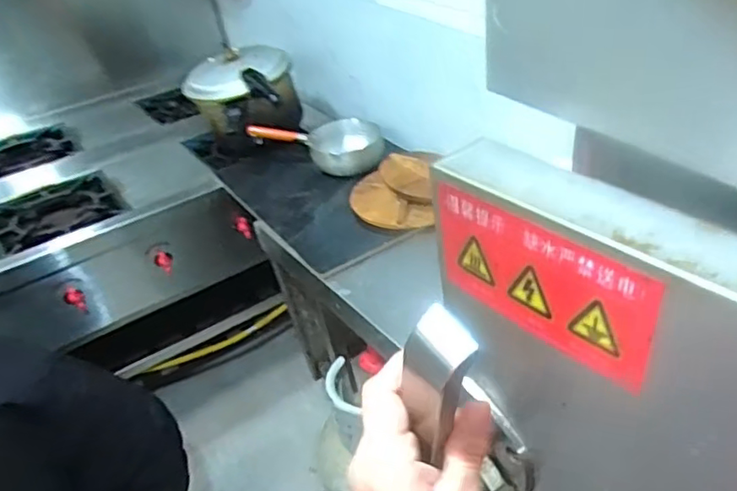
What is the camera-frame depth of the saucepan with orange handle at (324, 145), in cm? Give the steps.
Edge pixels: (248, 136), (376, 126)
True size across the view: about 33.2 cm
Size in pixels = sqrt((376 - 248)^2 + (136 - 126)^2) = 128 px
Focal length: about 600 px
Distance from the camera = focal length * true size / size in pixels = 600 * 33.2 / 128 = 155.6 cm
